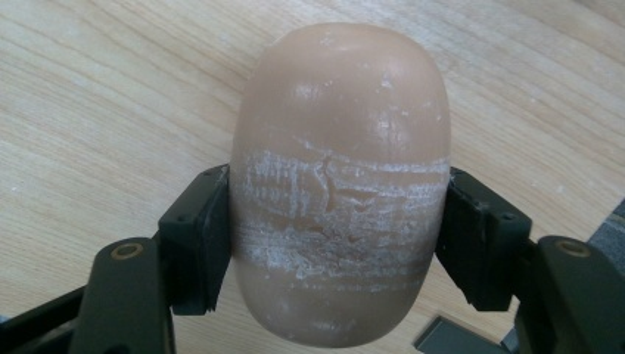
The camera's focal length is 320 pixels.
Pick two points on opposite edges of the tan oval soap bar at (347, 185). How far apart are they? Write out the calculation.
Actual span ~ 5.4 cm
Opposite edges: (230, 185), (445, 185)
Span in pixels = 445 - 230 = 215 px
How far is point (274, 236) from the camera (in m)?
0.08
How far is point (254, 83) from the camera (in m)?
0.08
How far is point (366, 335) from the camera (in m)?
0.08
